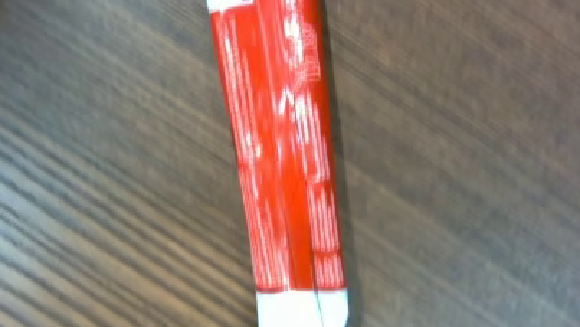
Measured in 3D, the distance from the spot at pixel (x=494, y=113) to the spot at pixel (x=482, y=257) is 4 cm.
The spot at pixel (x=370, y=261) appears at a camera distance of 15 cm.
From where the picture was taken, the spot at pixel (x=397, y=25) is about 14 cm away.
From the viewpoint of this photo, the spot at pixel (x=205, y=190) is 15 cm away.
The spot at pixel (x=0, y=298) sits 15 cm from the camera.
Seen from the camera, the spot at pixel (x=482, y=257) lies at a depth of 15 cm.
